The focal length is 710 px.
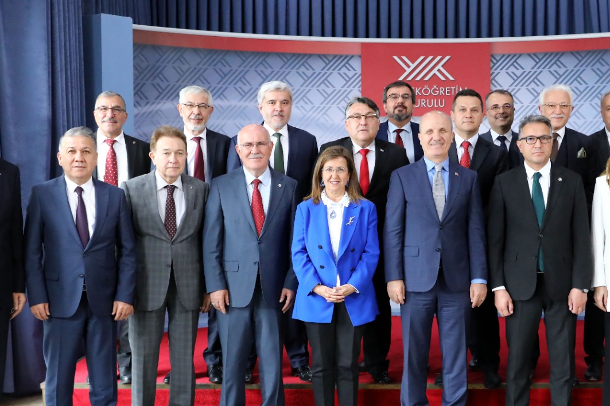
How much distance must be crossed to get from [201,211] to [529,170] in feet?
5.92

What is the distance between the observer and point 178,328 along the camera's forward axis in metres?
3.94

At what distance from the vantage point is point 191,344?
13.0 feet

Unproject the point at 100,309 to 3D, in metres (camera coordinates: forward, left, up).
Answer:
(3.72, 1.05, -0.55)

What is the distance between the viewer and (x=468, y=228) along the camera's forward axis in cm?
378

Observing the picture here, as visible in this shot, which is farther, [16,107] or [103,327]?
[16,107]

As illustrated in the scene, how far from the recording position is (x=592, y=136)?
438 centimetres

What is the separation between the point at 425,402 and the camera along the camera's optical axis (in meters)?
3.83

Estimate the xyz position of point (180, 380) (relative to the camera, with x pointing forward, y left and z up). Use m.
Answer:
(3.95, 0.69, -0.98)

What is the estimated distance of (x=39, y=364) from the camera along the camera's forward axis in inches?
199

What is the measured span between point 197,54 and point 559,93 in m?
3.70

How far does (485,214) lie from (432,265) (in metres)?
0.50

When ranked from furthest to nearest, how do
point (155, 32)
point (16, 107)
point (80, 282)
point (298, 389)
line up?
point (155, 32)
point (16, 107)
point (298, 389)
point (80, 282)

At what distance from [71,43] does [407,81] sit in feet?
10.2

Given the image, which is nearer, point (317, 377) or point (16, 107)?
point (317, 377)

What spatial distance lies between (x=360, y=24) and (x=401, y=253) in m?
4.21

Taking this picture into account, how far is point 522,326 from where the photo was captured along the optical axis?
3.75 meters

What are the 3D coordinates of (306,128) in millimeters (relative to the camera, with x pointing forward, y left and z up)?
(7017, -21, 733)

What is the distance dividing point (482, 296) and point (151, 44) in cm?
415

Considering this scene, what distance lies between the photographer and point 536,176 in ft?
12.2

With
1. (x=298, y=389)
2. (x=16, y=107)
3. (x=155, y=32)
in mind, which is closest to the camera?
(x=298, y=389)

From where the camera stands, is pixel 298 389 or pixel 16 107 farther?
pixel 16 107

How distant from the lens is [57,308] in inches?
145
